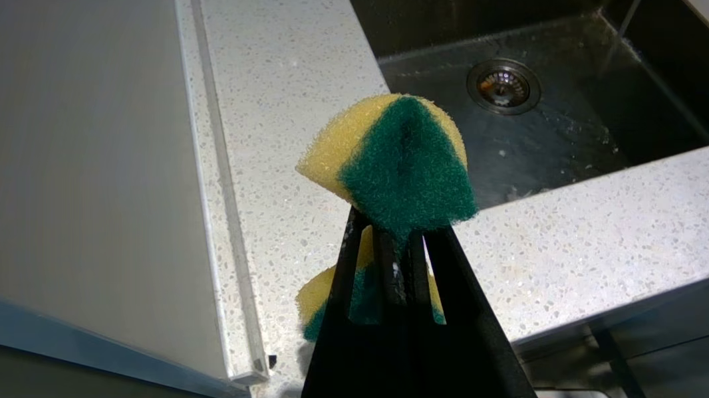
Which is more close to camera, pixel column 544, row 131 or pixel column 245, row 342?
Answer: That would be pixel column 245, row 342.
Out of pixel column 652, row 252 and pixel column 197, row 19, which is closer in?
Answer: It looks like pixel column 652, row 252 is nearer.
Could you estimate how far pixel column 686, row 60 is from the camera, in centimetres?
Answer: I'd estimate 65.1 centimetres.
